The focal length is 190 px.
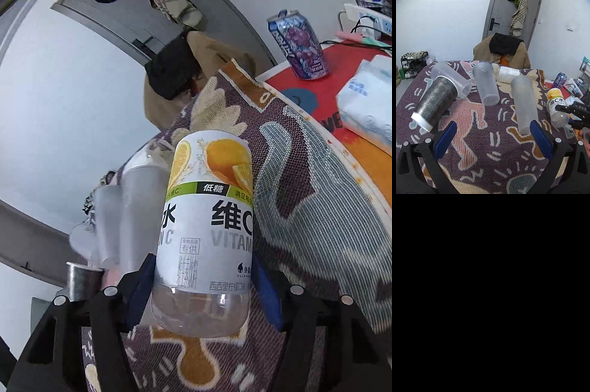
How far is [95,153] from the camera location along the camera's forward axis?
5.445ft

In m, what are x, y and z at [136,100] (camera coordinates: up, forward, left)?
(0.830, 1.398, 0.515)

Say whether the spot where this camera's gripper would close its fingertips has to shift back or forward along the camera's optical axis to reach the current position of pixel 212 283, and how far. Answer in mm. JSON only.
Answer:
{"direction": "back", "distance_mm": 44}

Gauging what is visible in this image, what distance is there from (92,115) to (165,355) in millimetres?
1785

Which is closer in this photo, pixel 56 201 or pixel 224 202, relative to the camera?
pixel 224 202

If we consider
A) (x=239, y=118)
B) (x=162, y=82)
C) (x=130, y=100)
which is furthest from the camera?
(x=130, y=100)

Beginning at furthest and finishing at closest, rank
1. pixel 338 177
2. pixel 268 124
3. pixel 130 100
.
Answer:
1. pixel 130 100
2. pixel 268 124
3. pixel 338 177

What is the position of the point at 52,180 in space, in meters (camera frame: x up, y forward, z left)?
(0.213, 1.720, 1.711)

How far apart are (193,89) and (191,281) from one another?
32.21 inches

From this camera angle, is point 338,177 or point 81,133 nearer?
point 338,177

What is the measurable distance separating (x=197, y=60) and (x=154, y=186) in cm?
60.6

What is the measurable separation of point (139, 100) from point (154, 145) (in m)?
1.381

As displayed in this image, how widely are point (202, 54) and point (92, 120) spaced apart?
1.340 metres

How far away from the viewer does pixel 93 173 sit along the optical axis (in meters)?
1.829

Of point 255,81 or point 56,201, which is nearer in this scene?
point 255,81

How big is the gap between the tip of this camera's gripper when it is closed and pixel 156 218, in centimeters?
10.0

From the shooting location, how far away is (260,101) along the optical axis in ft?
0.831

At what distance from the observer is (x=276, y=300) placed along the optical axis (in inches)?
2.57

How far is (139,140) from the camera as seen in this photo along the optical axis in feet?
5.554

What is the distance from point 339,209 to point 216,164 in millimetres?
110

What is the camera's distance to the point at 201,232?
9.5 centimetres

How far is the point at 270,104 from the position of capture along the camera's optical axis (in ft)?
0.763

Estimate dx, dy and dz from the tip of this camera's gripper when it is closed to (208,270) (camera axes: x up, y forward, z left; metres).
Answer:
(0.007, -0.041, -0.001)

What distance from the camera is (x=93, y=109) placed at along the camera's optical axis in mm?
1347

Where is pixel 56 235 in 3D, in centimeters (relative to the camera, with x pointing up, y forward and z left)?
(-55.1, 219.8, 214.1)

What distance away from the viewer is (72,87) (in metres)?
1.129

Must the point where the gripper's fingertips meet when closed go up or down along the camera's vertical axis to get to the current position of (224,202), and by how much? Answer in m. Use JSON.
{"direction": "up", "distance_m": 0.040}
